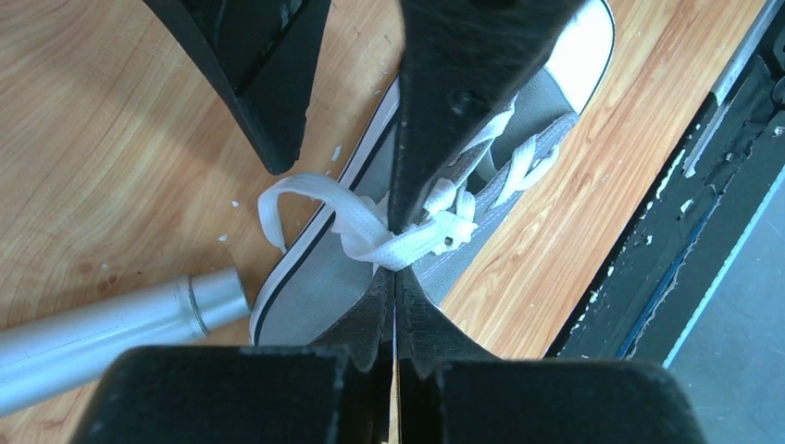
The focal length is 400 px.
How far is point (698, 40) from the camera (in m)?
0.28
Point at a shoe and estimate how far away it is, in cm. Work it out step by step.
Location: (317, 282)
Endpoints: (250, 332), (613, 28)
Apparent span = √((613 - 250)² + (332 - 28)²) = 473 px
Actual span ≈ 23.2 cm
Depth = focal length × actual span / apparent span = 400 × 23.2 / 473 = 19.6 cm
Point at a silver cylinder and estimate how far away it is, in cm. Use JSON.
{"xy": [61, 349], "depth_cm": 15.8}
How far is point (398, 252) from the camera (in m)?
0.13
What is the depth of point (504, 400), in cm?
3.2
